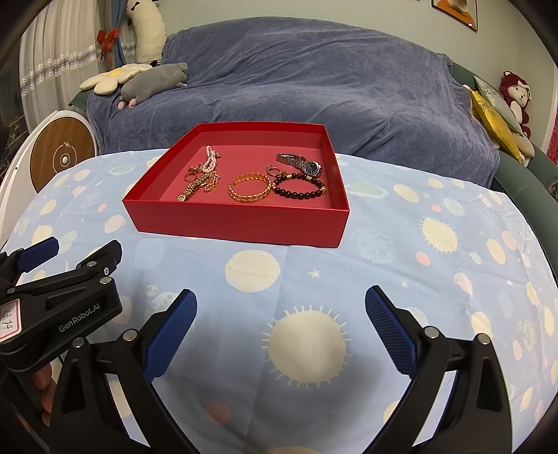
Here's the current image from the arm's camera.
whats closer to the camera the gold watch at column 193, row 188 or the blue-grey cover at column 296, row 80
the gold watch

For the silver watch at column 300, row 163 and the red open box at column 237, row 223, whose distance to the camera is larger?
the silver watch

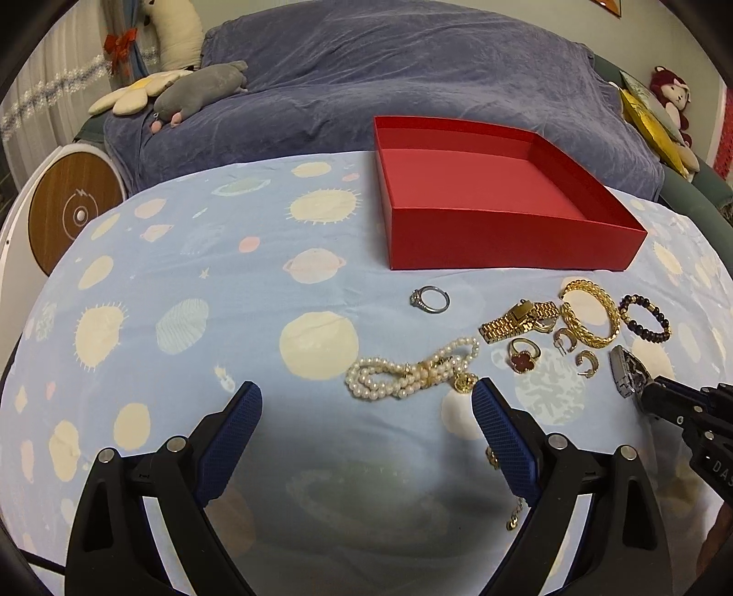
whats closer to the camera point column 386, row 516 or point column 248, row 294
point column 386, row 516

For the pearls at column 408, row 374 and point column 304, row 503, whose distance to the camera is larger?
the pearls at column 408, row 374

